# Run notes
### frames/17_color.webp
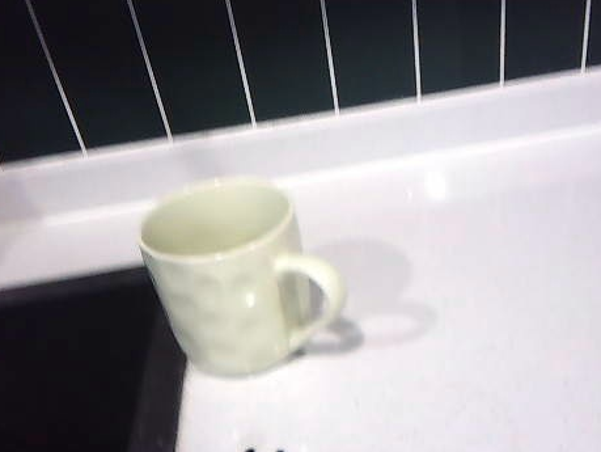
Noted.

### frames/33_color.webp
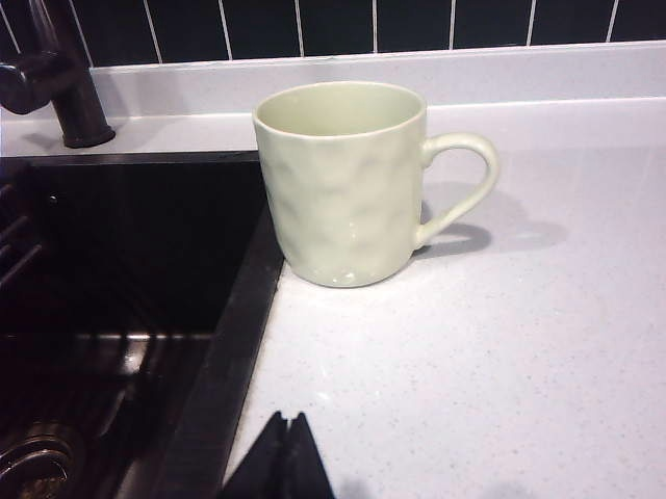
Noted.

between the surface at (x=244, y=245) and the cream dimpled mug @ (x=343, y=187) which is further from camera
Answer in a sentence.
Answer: The surface at (x=244, y=245) is the more distant one.
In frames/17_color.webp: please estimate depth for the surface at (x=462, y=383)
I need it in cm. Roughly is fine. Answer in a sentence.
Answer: The surface at (x=462, y=383) sits about 32 centimeters away.
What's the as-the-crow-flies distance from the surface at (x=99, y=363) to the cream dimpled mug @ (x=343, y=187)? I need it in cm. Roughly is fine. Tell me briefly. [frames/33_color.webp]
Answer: Approximately 40 centimeters.
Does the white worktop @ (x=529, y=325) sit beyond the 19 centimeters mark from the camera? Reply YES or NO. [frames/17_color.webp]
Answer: YES.
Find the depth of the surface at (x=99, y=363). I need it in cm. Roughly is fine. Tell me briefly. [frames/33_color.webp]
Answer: 50 centimeters, roughly.
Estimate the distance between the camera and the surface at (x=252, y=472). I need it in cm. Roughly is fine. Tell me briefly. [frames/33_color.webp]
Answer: 8 centimeters.
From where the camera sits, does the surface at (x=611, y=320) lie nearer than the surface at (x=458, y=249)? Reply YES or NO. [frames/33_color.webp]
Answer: YES.
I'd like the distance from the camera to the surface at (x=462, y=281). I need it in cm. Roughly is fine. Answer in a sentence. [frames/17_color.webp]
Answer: That's 40 centimeters.
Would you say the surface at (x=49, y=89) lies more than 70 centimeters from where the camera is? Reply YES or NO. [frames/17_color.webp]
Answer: NO.
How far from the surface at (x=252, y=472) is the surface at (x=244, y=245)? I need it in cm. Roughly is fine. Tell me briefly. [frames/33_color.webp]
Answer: Straight line: 38 centimeters.
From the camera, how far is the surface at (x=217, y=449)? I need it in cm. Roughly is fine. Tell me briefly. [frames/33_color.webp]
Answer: 19 centimeters.
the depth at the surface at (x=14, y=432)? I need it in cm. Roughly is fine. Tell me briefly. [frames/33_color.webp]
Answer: Looks like 44 centimeters.
